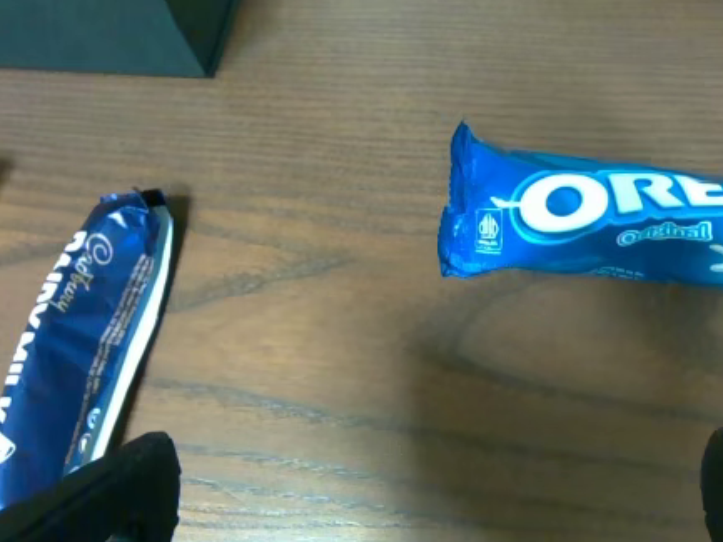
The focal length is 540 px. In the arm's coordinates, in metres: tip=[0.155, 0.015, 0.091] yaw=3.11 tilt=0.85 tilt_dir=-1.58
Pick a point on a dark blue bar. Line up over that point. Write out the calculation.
Dark blue bar: at (70, 352)
Spot straight below the gripper: (441, 494)
Gap right in the picture ~ -0.132 m
Gap up in the picture ~ 0.046 m
Picture right, in the arm's axes = (cos(yaw), sin(yaw)) = (cos(3.11), sin(3.11)) = (-1.000, 0.032)
Picture up, in the arm's axes = (-sin(yaw), cos(yaw)) = (-0.032, -1.000)
Move = gap right * picture right + gap up * picture up = -0.132 * (-1.000, 0.032) + 0.046 * (-0.032, -1.000) = (0.131, -0.050) m
New position = tip + move = (0.155, 0.015) + (0.131, -0.050) = (0.286, -0.035) m
Length of the move = sqrt(0.131**2 + (-0.050)**2) = 0.140 m
Lined up to begin with (within 0.02 m)? 0.140 >= 0.02, so no
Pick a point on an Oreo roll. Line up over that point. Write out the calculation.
Oreo roll: at (688, 224)
Spot straight below the gripper: (441, 494)
Gap right in the picture ~ 0.084 m
Gap up in the picture ~ 0.084 m
Picture right, in the arm's axes = (cos(yaw), sin(yaw)) = (cos(3.11), sin(3.11)) = (-1.000, 0.032)
Picture up, in the arm's axes = (-sin(yaw), cos(yaw)) = (-0.032, -1.000)
Move = gap right * picture right + gap up * picture up = 0.084 * (-1.000, 0.032) + 0.084 * (-0.032, -1.000) = (-0.087, -0.081) m
New position = tip + move = (0.155, 0.015) + (-0.087, -0.081) = (0.068, -0.066) m
Length of the move = sqrt((-0.087)**2 + (-0.081)**2) = 0.119 m
Lined up to begin with (within 0.02 m)? 0.119 >= 0.02, so no
